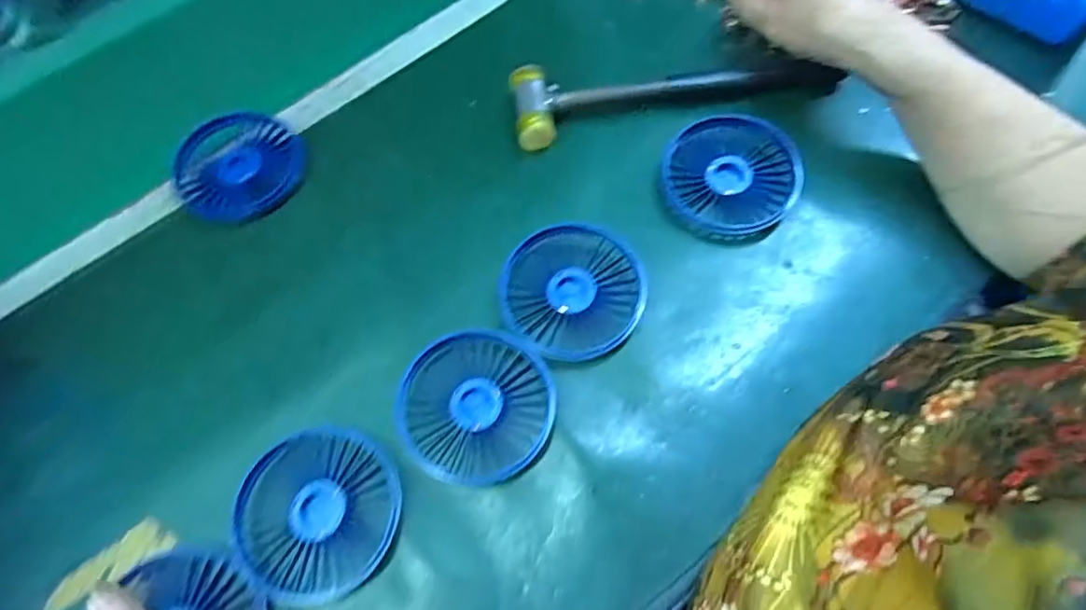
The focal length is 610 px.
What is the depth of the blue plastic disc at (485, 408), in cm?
35.4
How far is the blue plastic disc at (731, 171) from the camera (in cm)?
41.6
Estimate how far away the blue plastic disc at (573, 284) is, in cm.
38.2
